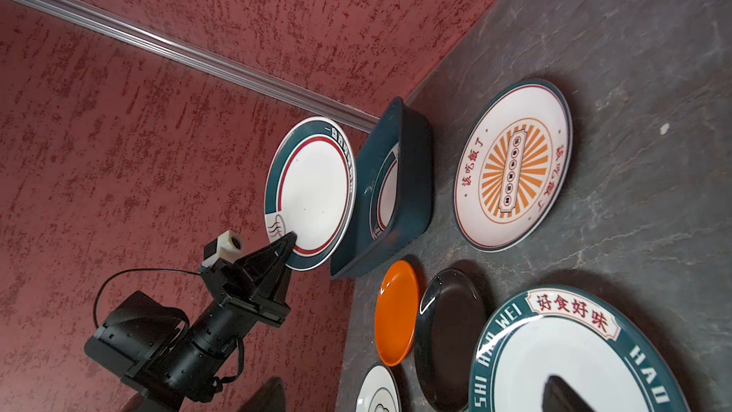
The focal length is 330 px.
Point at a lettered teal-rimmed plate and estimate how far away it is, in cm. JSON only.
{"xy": [311, 175], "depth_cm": 43.3}
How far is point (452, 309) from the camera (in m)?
0.399
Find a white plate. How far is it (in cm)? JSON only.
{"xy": [519, 144], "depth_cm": 36.4}
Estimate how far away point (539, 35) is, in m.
0.385
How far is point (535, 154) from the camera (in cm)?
33.8
